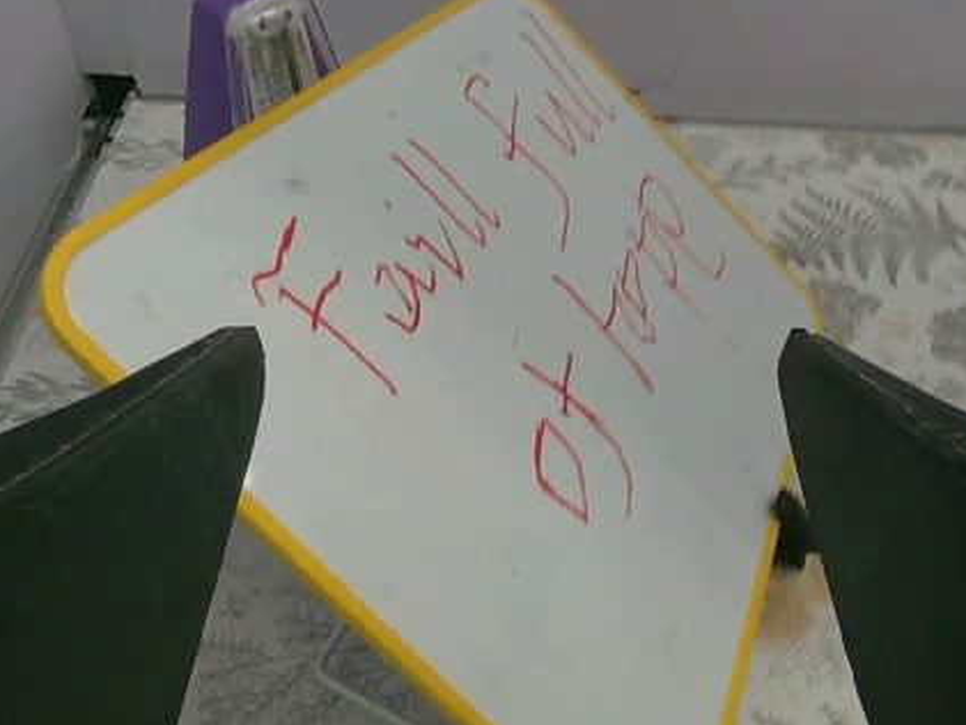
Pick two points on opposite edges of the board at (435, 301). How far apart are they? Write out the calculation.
Physical size: about 33.2 cm
Edges: (191, 63), (761, 619)
Size in pixels = sqrt((761 - 191)^2 + (619 - 63)^2) = 796 px
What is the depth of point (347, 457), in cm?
28.0
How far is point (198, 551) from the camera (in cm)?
12.3
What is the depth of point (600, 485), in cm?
34.6
